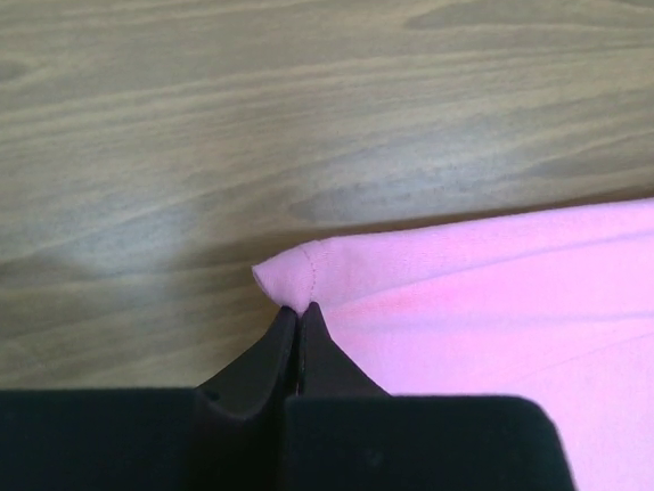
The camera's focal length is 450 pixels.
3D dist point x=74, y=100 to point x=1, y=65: 2.6 cm
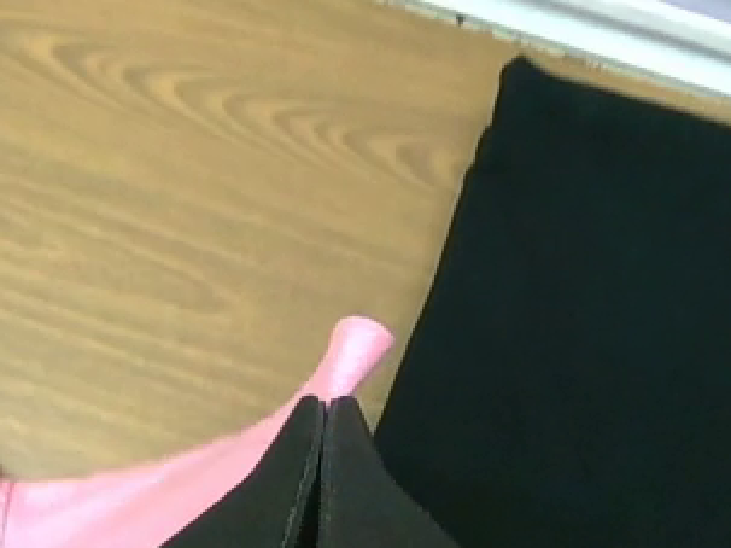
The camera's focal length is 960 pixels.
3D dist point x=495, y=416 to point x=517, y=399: 0.8 cm
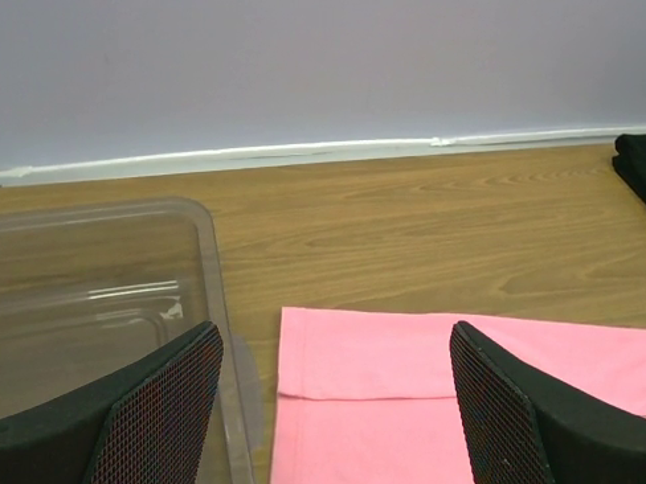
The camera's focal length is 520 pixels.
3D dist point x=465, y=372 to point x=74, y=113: 62.2 cm
